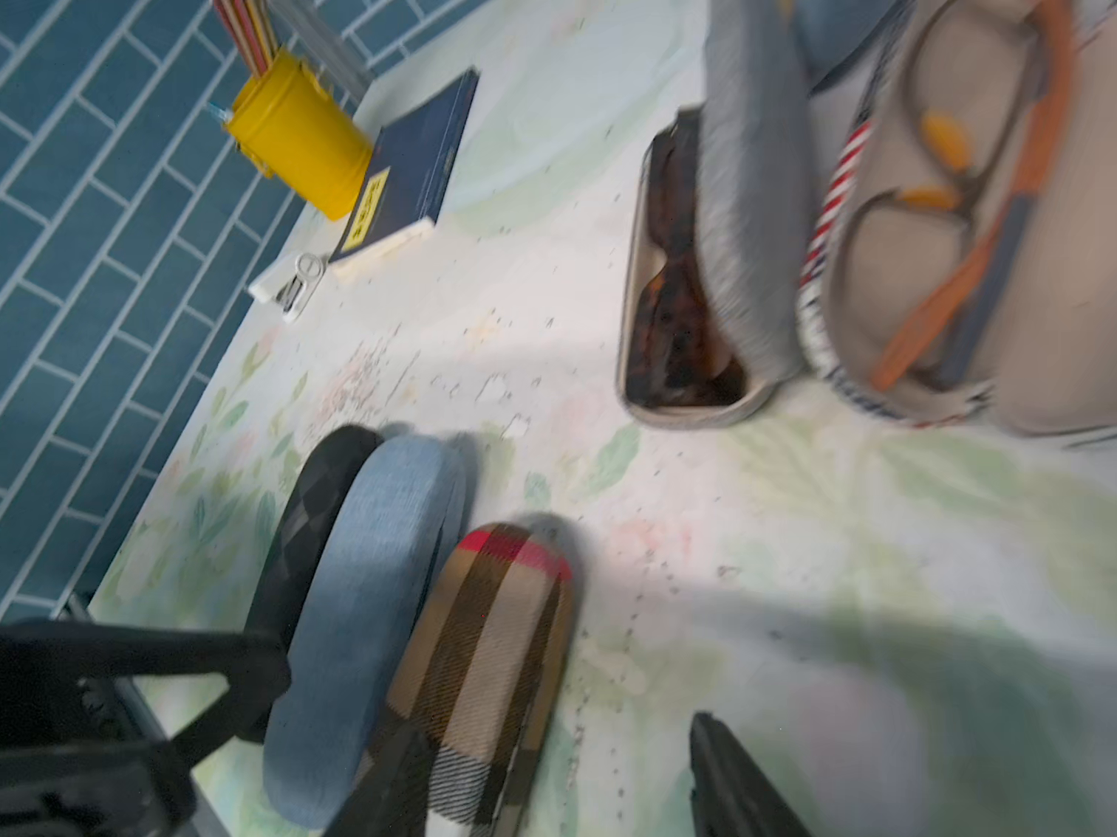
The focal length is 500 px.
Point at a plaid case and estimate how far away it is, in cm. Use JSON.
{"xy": [474, 687], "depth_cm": 17.0}
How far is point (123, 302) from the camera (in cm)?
58.0
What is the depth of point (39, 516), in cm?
54.5
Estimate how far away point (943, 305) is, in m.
0.142
